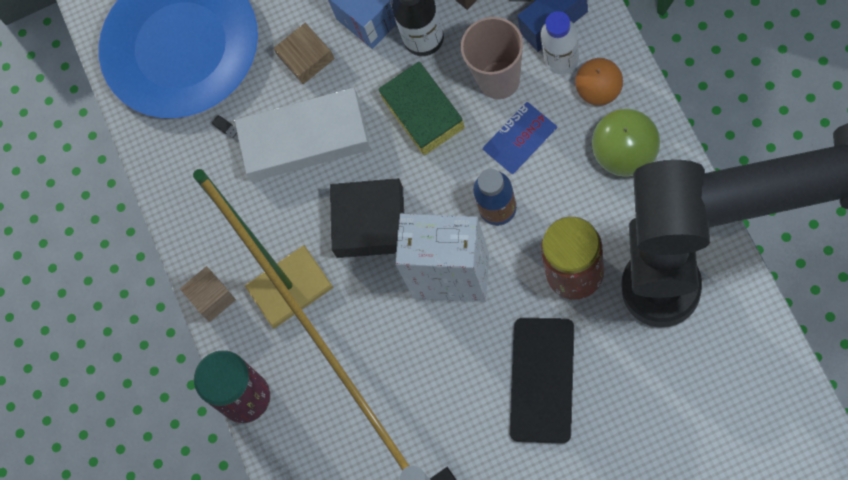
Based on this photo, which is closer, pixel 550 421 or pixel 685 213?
pixel 685 213

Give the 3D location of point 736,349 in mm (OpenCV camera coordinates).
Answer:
(375, 131, 1878)

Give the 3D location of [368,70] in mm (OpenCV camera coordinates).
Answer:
(-73, -222, 2047)

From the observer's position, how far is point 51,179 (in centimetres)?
309.1

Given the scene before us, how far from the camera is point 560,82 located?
6.586 ft

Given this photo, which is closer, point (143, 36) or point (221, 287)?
point (221, 287)

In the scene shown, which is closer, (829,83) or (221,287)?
(221,287)

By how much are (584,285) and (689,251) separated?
0.262 meters

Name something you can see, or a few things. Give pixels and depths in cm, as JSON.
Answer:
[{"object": "box", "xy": [302, 134], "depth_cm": 199.7}, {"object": "plate", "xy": [176, 53], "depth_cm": 208.6}]

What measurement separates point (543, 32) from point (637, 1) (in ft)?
3.773

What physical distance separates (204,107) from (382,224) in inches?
11.77

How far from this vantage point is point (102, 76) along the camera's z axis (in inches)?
82.48

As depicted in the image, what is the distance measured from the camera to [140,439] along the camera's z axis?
2.913 metres

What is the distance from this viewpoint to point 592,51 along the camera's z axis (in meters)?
2.014

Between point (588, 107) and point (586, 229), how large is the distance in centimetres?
23.9

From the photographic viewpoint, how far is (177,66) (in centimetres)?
208.0

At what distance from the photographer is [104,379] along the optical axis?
295.6 cm

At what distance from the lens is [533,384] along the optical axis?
1890 millimetres
